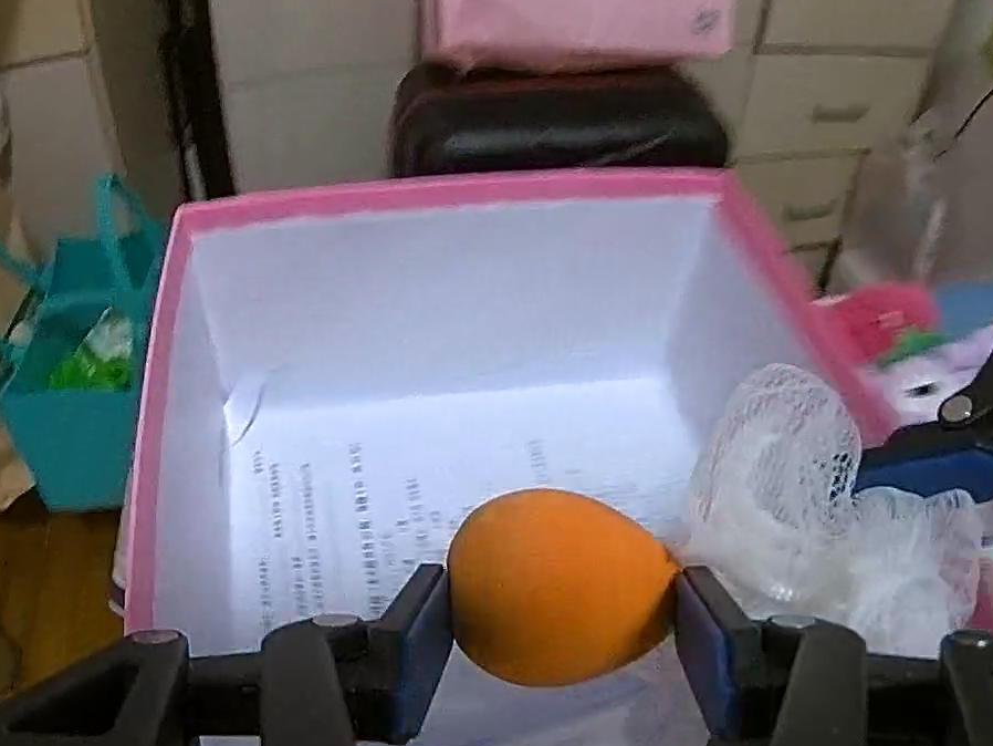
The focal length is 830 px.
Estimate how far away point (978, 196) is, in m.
1.104
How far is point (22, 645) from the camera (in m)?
0.860
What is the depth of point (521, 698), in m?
0.248
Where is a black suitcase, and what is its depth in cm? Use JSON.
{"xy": [489, 120], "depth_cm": 78.1}
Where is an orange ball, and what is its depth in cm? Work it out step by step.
Location: (556, 584)
Endpoints: (450, 588), (670, 588)
Size in pixels = 670 - 450 = 220 px
Real size ≈ 4.1 cm
Distance = focal length × real size / size in pixels = 830 × 4.1 / 220 = 15.5 cm
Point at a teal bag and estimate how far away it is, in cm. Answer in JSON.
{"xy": [71, 434], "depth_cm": 72.9}
